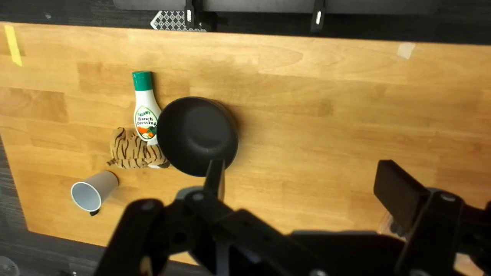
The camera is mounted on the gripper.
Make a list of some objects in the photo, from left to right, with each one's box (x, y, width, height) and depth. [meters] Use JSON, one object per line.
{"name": "white cup", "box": [71, 171, 48, 41], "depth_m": 0.682}
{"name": "tiger plush toy", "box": [106, 127, 64, 41], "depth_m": 0.591}
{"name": "ranch dressing bottle", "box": [132, 71, 29, 74], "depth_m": 0.590}
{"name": "black bowl", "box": [157, 97, 81, 79], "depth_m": 0.623}

